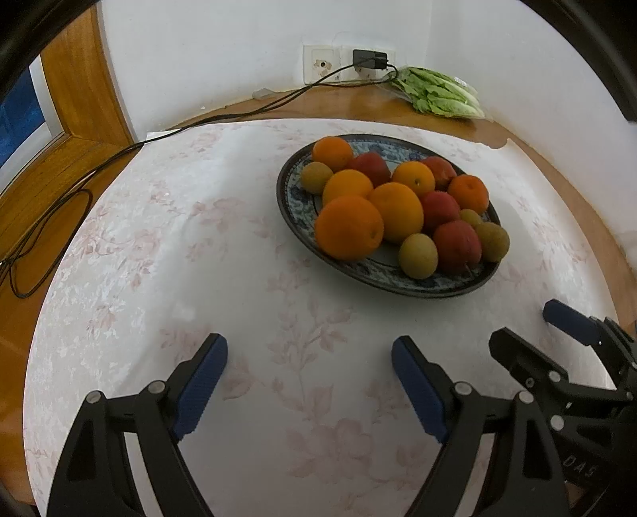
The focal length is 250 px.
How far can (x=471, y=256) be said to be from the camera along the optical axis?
0.381 feet

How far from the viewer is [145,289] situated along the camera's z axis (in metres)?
0.136

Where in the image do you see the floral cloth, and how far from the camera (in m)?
[167,255], 0.151 m

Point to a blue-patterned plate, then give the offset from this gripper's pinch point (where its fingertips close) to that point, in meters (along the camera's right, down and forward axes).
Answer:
(382,276), offset (0.041, -0.032, 0.000)

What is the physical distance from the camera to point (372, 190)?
0.138m

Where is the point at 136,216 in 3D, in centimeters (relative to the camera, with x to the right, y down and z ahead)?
(-15.5, -5.0, 17.6)

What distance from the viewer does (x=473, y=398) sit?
0.060m

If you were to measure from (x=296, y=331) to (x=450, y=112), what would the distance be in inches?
18.55

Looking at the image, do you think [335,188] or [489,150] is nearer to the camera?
[335,188]

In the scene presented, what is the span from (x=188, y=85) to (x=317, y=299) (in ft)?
1.305

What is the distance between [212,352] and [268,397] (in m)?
0.035

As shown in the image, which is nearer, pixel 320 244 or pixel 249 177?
pixel 320 244

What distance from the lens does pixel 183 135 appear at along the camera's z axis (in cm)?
26.8

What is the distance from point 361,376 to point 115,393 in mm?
142

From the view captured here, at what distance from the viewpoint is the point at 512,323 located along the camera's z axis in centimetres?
12.3

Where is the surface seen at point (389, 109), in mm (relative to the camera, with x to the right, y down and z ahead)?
(135, -270, 325)

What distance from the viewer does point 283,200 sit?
15.1cm

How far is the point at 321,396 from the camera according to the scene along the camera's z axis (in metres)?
0.106

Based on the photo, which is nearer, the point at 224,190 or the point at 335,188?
the point at 335,188
